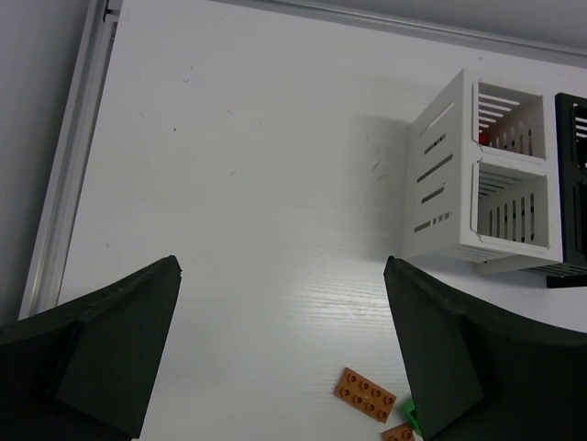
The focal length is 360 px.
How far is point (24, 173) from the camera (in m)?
0.437
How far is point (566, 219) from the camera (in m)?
0.348
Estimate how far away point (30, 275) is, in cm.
39.0
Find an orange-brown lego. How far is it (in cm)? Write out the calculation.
Pixel: (355, 390)
Edge pixels: (339, 380), (391, 411)
Size in the image = sqrt((391 - 339)^2 + (411 - 380)^2) = 61 px
Real size ≈ 6.7 cm
Distance from the camera = focal length * real size / size in the image = 360 * 6.7 / 61 = 39.5 cm
